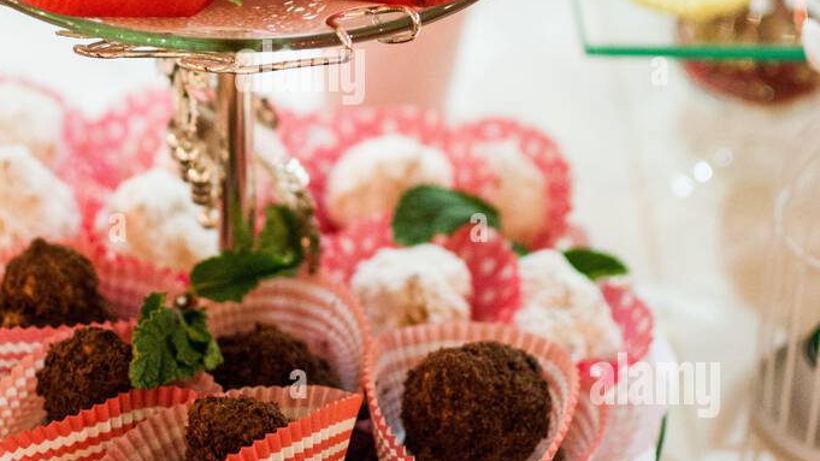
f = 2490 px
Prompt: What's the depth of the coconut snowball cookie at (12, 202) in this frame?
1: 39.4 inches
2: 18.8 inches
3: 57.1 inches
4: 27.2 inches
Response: 4

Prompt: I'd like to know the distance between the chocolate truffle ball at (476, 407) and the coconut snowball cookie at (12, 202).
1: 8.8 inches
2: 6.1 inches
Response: 2

